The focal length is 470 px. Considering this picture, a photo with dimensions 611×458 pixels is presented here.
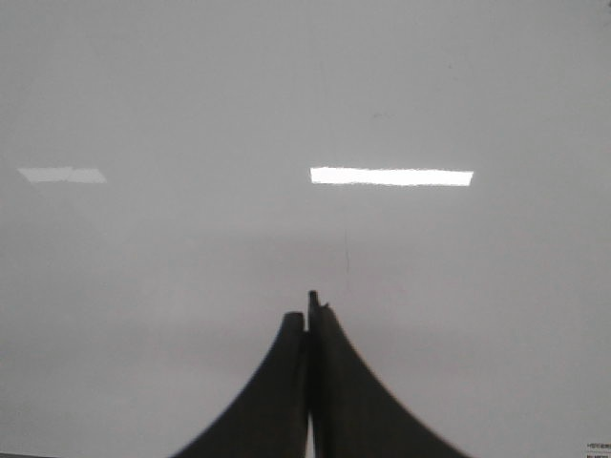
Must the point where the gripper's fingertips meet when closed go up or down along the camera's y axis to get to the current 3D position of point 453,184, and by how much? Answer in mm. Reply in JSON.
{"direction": "up", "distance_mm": 53}

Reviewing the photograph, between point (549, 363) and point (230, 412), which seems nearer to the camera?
point (230, 412)

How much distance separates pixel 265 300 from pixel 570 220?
199 millimetres

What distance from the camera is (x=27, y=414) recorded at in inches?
13.00

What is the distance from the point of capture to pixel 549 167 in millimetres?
300

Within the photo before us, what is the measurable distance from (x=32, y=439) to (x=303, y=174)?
10.34 inches

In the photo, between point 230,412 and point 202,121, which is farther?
point 202,121

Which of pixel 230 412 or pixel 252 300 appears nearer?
pixel 230 412

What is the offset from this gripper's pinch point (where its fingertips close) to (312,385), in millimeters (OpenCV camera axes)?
(-1, 0, -28)

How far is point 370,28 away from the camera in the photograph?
12.55 inches

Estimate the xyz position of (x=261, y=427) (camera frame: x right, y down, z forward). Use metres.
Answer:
(-0.006, 0.030, 0.068)

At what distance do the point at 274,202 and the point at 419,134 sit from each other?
4.16 inches

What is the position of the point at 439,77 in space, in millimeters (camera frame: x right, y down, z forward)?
(91, -93, 312)

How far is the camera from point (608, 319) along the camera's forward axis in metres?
0.29

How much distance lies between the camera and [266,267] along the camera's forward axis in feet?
1.03

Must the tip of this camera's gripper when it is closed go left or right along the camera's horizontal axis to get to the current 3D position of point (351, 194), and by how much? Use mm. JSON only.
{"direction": "right", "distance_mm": 29}

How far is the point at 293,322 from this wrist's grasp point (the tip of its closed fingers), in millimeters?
15

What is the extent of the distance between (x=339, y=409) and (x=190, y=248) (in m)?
0.26

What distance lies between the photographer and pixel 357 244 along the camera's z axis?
0.31 metres

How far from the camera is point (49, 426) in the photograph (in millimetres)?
328

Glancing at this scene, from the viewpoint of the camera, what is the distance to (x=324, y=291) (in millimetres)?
308

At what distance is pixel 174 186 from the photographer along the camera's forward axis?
32.4 centimetres

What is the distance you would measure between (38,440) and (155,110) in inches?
9.57

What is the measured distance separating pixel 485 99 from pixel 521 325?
0.478 ft

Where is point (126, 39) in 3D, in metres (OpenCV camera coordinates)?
(-0.125, -0.127, 0.336)
